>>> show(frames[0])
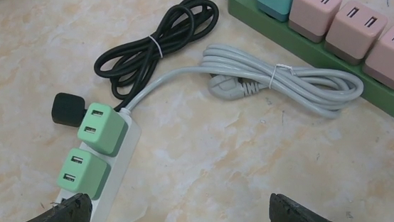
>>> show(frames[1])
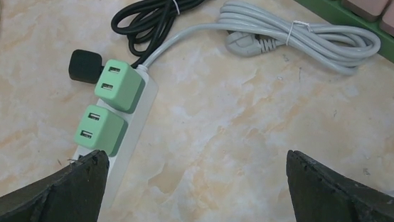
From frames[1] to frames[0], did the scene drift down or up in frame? Down
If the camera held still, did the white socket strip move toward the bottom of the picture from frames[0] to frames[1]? No
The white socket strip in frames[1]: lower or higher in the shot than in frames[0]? Higher
